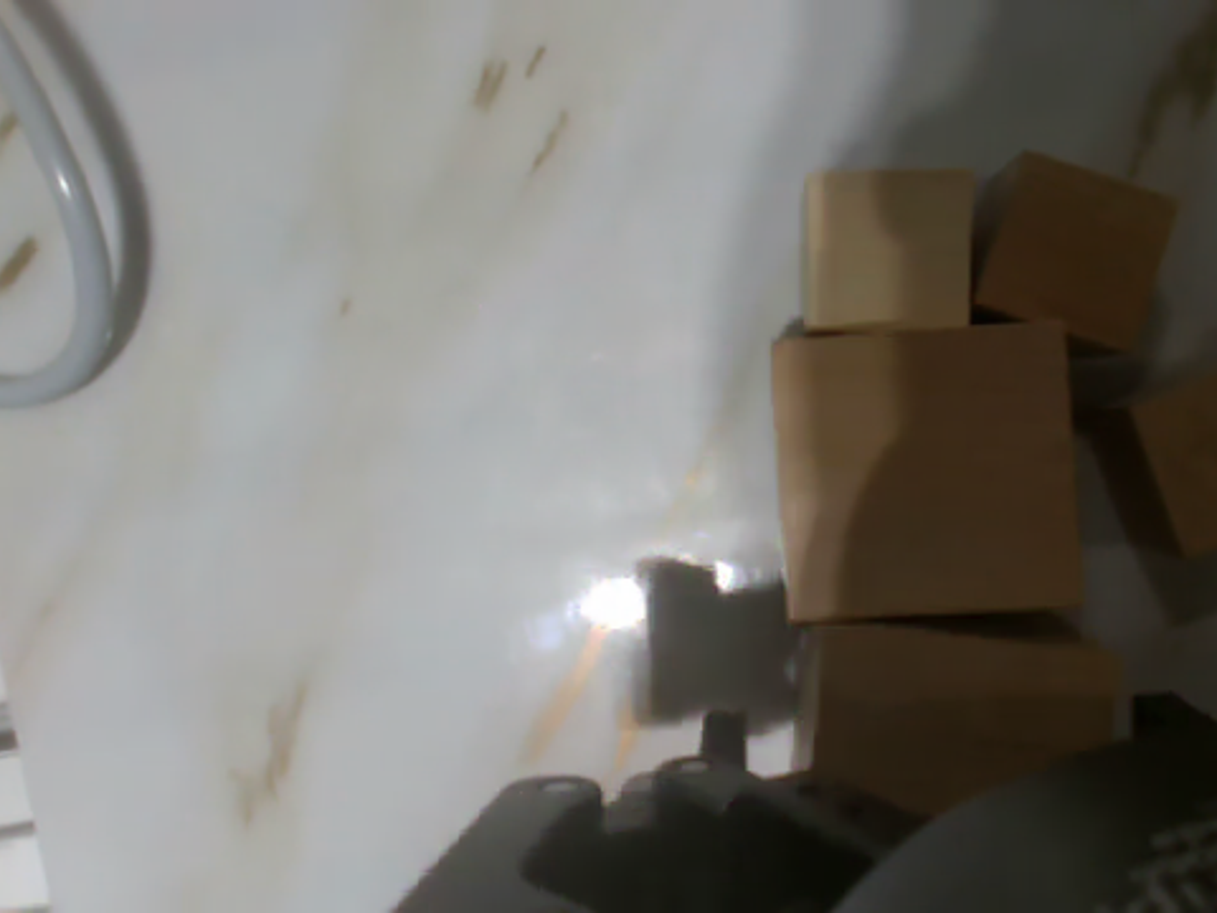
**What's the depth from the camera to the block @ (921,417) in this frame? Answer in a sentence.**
The distance from the camera to the block @ (921,417) is 8.0 inches.

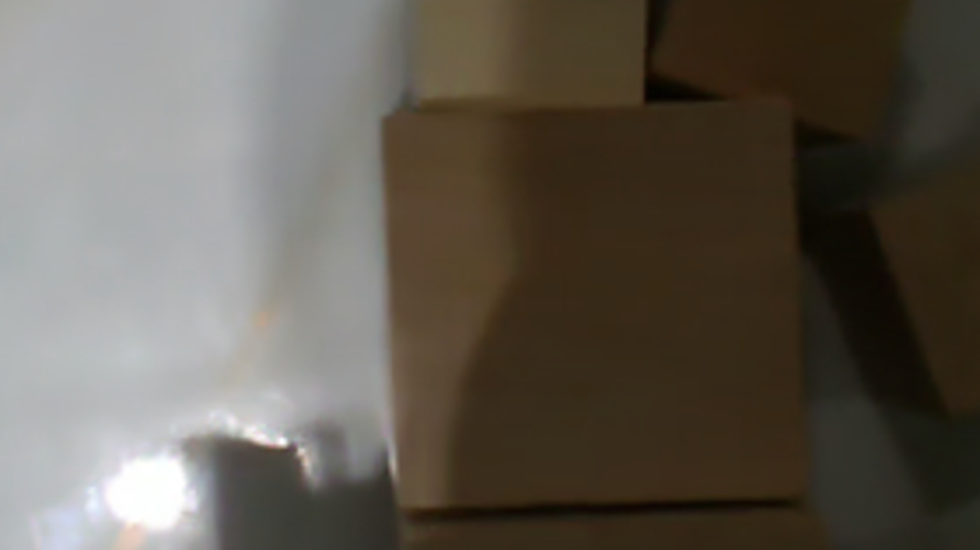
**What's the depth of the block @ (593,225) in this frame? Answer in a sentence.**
The distance from the camera to the block @ (593,225) is 7.5 inches.

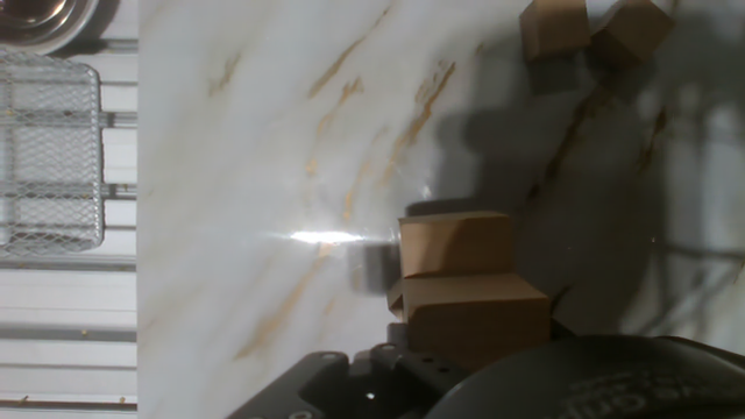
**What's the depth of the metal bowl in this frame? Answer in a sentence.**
The distance from the camera to the metal bowl is 12.3 inches.

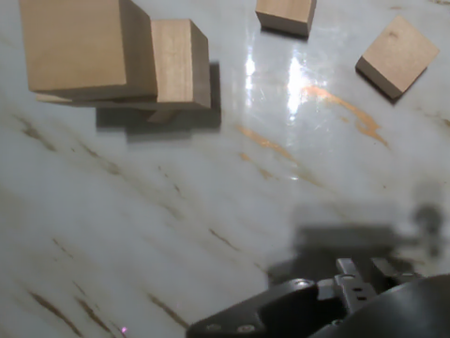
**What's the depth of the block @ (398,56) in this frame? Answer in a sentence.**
The distance from the camera to the block @ (398,56) is 14.7 inches.

